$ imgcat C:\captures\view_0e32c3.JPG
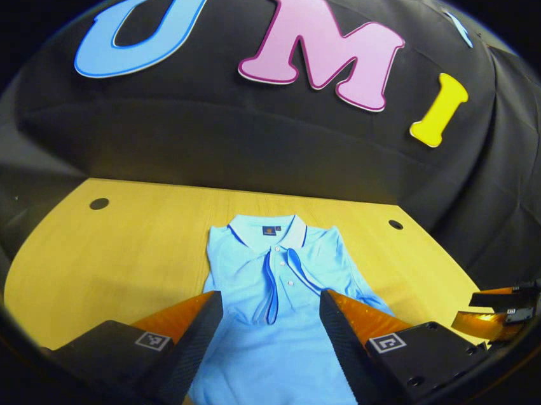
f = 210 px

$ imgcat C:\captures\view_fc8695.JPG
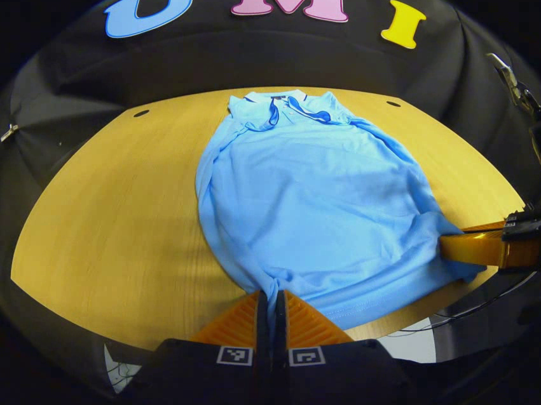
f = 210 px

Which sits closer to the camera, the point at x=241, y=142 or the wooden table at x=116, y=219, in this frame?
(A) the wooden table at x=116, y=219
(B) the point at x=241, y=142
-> A
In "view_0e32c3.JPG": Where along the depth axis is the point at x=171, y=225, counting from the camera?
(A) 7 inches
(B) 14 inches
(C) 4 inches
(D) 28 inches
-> B
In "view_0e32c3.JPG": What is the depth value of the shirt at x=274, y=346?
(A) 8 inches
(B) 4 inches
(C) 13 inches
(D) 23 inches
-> A
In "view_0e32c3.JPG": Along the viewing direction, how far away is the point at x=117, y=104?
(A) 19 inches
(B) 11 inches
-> B
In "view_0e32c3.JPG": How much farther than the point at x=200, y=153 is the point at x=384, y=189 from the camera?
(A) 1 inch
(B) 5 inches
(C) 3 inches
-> B
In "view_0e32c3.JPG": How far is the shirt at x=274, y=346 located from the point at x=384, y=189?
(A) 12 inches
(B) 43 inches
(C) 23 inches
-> C
